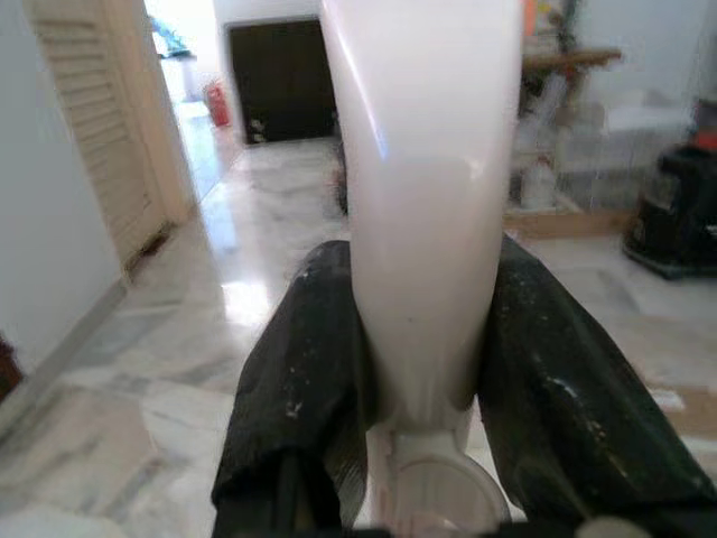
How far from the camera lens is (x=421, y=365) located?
0.064 metres

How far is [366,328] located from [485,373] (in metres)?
0.019

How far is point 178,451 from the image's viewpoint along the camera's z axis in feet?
3.268

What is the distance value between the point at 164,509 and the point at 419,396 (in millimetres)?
1015

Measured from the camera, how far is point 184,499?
2.948 feet

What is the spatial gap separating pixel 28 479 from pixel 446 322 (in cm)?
122.9

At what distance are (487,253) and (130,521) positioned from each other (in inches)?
41.32

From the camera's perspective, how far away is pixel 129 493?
0.915 metres

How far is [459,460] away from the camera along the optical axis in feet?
0.224

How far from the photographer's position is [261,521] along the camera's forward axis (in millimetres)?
77

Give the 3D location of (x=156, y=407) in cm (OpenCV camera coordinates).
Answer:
(-49.9, 35.6, 111.6)

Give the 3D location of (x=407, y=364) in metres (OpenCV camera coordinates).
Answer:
(0.007, 0.014, 0.064)

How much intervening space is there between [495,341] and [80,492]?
3.732 ft

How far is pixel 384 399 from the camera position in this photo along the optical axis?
6.8 cm

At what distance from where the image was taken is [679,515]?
0.092 metres

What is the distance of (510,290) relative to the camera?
0.214ft

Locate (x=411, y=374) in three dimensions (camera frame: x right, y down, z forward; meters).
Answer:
(0.008, 0.016, 0.065)
